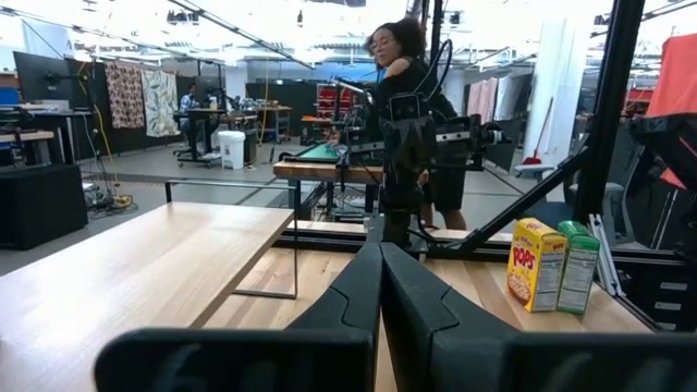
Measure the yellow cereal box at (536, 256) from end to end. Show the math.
Actual size ≈ 13.7 cm
Edge pixels: (527, 309), (543, 223)
Size in the image = √((543 − 527)² + (309 − 223)²) = 87 px
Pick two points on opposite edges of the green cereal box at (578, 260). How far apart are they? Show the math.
Actual size ≈ 13.8 cm
Edge pixels: (577, 313), (579, 223)
Size in the image = √((579 − 577)² + (313 − 223)²) = 90 px
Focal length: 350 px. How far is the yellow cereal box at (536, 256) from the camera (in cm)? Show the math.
Depth = focal length × actual size ÷ size in the image = 350 × 13.7 ÷ 87 = 55.1 cm
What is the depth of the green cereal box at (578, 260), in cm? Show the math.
Depth = focal length × actual size ÷ size in the image = 350 × 13.8 ÷ 90 = 53.7 cm
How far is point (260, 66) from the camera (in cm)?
515.8
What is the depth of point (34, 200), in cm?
264.8
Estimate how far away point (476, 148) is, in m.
0.524
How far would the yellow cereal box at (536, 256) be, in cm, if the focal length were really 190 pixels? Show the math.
Depth = focal length × actual size ÷ size in the image = 190 × 13.7 ÷ 87 = 29.9 cm
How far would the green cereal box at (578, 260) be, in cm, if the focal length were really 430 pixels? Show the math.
Depth = focal length × actual size ÷ size in the image = 430 × 13.8 ÷ 90 = 65.9 cm
